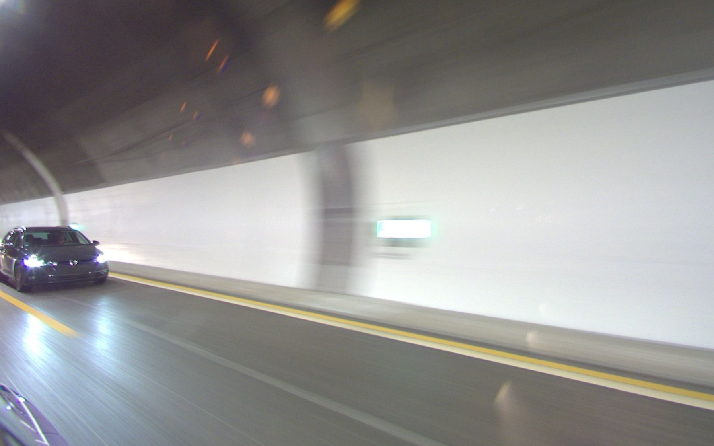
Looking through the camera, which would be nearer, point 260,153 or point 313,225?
point 313,225

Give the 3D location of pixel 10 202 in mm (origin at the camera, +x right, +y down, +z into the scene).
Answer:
(-24663, -1438, 28029)

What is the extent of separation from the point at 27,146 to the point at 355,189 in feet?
64.3

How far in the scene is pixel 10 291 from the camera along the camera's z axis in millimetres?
8699

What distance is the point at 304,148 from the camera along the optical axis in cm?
889

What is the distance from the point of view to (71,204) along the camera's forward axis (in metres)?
20.2

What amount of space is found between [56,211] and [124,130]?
41.9ft

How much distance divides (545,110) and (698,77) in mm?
1631

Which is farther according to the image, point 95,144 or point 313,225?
point 95,144

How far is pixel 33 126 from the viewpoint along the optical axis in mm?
17032

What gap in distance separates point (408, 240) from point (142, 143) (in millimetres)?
10240

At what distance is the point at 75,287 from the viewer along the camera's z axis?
9285 mm

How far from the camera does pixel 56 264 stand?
10.3 meters

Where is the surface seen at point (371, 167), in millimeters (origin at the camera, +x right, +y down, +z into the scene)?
(284, -1063, 7903)

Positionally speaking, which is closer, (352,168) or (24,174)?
(352,168)

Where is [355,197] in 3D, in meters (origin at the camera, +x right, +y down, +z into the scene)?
(-0.03, -0.52, 8.25)

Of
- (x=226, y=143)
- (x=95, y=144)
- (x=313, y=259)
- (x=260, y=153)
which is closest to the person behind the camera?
(x=313, y=259)

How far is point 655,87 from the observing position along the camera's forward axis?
4.91 meters

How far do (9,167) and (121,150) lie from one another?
49.2 ft

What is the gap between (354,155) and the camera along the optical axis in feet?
26.5

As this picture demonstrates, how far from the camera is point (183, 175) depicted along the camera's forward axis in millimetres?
12473

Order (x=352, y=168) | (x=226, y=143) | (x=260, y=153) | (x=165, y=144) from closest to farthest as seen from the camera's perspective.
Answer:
(x=352, y=168) < (x=260, y=153) < (x=226, y=143) < (x=165, y=144)

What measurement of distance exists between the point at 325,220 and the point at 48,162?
18.1m
